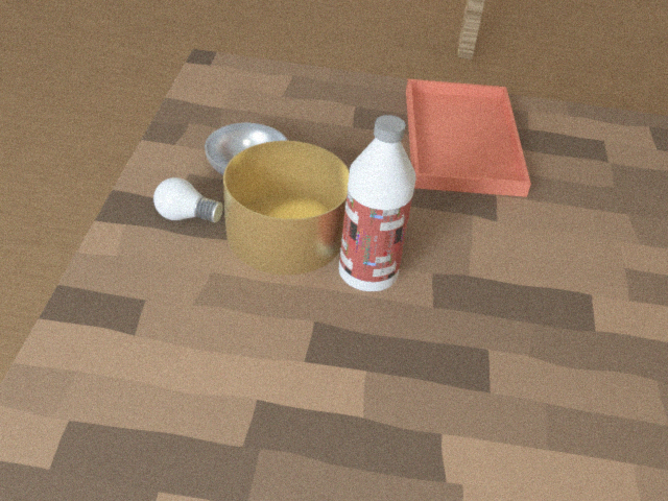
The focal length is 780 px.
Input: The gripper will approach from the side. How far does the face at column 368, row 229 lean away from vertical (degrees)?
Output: 0
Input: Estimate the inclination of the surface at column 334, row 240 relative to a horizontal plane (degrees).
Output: 87
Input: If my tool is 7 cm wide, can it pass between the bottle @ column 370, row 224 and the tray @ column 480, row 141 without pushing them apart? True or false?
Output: true
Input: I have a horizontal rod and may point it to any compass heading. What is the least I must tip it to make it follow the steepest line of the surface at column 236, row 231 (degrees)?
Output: 88
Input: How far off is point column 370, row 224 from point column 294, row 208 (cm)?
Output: 18
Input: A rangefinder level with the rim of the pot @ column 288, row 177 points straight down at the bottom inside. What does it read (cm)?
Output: 8
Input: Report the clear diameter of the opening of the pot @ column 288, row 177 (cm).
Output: 14
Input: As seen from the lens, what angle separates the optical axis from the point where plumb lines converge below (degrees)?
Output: 47
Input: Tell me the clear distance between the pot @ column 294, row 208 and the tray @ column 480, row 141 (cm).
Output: 12
